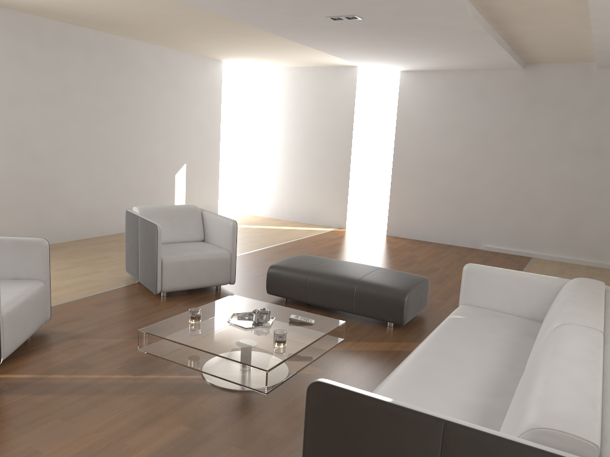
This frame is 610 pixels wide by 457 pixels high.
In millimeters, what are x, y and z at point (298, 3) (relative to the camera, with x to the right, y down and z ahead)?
(-51, -1822, 4268)

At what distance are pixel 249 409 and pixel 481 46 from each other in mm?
4576

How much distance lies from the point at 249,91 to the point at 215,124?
104 cm

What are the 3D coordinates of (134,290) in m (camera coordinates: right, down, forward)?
(-1.53, 0.56, 4.75)

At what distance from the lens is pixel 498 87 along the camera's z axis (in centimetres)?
726

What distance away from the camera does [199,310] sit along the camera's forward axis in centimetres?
324

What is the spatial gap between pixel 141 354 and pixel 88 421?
82cm

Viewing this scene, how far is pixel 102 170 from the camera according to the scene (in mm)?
6856

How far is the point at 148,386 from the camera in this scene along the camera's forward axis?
3002 millimetres

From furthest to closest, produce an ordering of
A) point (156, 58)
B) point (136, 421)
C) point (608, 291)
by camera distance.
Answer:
point (156, 58)
point (608, 291)
point (136, 421)

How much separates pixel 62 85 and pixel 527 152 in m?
5.98

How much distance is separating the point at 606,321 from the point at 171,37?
19.4 ft

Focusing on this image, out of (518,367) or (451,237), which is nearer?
(518,367)

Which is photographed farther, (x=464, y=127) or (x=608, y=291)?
(x=464, y=127)

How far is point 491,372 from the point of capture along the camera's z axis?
2.57 m

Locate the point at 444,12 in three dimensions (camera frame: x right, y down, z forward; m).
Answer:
(1.13, -1.75, 4.28)

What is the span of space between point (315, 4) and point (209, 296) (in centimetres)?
263

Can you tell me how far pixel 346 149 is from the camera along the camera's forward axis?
8.49 meters

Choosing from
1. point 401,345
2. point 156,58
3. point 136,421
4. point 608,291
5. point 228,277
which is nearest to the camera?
point 136,421

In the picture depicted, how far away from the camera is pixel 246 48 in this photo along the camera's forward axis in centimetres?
719

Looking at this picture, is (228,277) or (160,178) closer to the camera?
(228,277)

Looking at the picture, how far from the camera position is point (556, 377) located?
177cm

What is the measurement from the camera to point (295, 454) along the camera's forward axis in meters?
2.44
